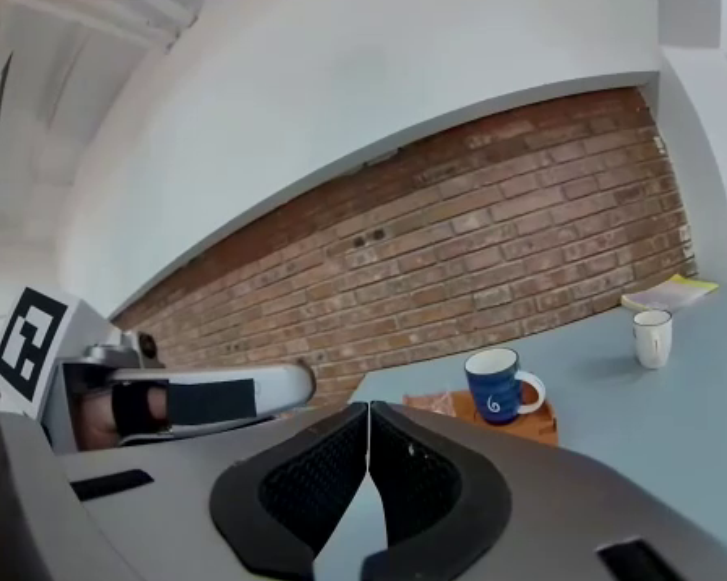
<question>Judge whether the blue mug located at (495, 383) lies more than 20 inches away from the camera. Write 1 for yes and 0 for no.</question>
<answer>0</answer>
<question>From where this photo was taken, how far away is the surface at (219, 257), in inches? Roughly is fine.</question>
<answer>about 40 inches</answer>
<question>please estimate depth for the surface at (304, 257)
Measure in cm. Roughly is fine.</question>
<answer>about 86 centimetres</answer>
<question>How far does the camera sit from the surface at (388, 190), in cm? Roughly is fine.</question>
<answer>about 73 centimetres</answer>
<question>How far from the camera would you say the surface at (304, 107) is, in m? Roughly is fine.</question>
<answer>about 0.64 metres</answer>
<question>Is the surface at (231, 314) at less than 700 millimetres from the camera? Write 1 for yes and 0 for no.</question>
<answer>0</answer>
